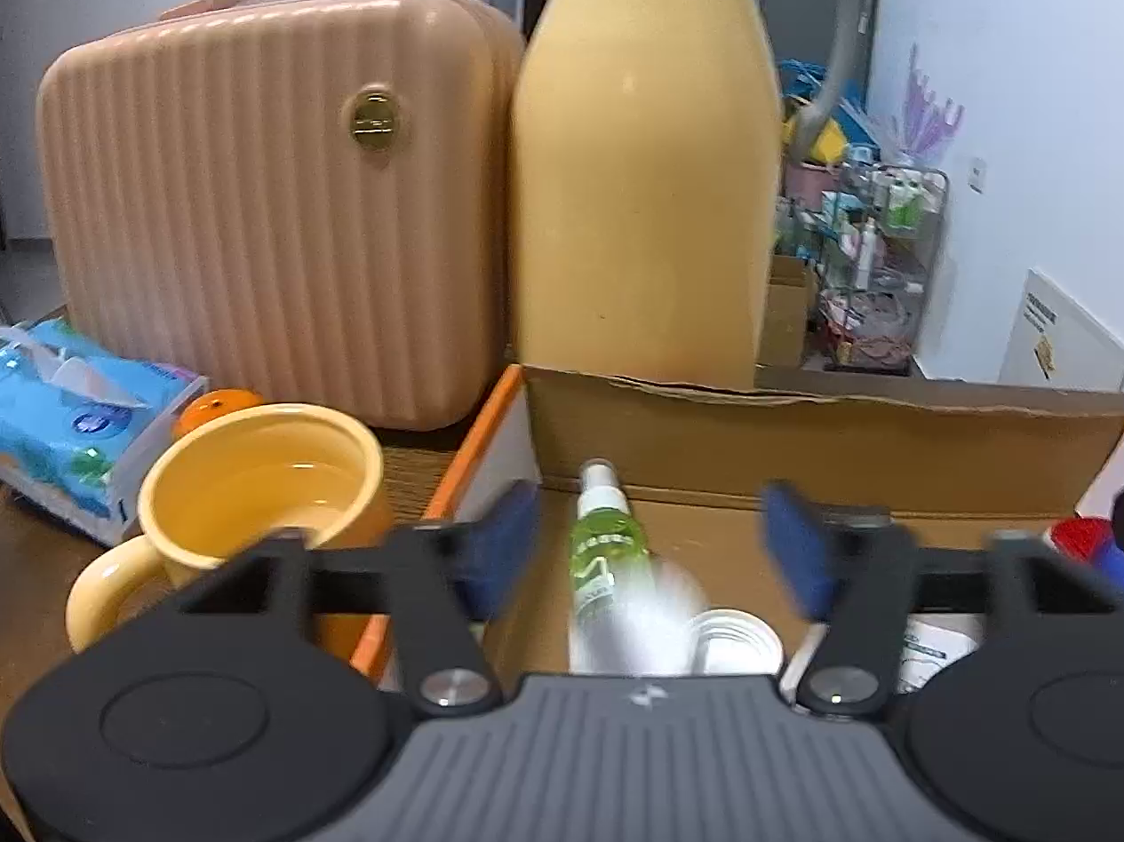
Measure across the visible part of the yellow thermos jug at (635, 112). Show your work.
Actual size ~ 13.0 cm
Edge pixels: (518, 78), (779, 155)
Size in the image = sqrt((779 - 518)**2 + (155 - 78)**2) = 272 px
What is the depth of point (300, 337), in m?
0.313
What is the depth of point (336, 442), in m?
0.234
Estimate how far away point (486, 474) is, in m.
0.248
